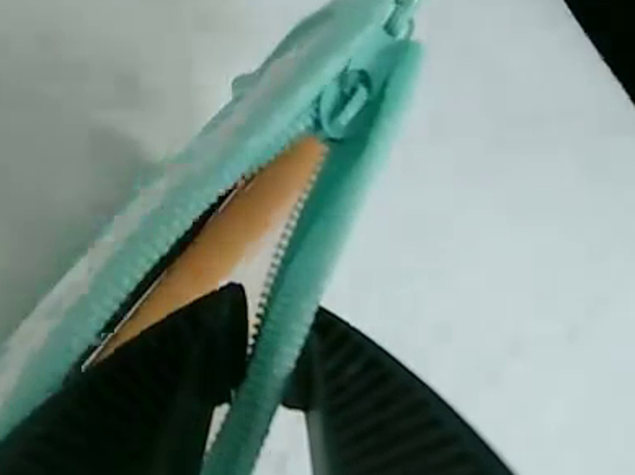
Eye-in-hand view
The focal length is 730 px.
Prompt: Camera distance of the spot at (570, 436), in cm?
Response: About 37.2 cm

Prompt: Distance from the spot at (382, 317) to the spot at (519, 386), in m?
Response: About 0.080 m

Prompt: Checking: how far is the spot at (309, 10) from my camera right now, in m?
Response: About 0.326 m

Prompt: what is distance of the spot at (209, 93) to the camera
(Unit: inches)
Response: About 12.2 in

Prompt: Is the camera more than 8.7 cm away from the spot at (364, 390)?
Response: Yes

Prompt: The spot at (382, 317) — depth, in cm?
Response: About 33.6 cm

